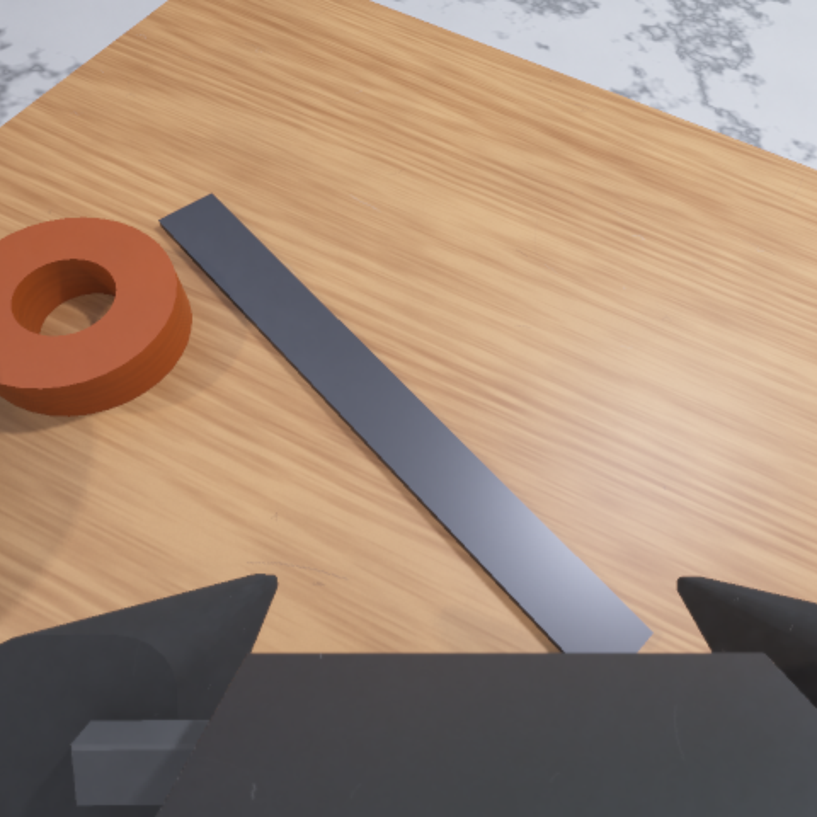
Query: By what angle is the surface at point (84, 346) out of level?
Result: 0°
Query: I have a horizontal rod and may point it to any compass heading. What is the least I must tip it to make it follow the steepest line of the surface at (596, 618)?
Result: 0°
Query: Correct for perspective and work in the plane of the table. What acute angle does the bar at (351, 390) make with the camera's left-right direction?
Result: 48°
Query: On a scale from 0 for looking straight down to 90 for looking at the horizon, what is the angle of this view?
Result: 28°
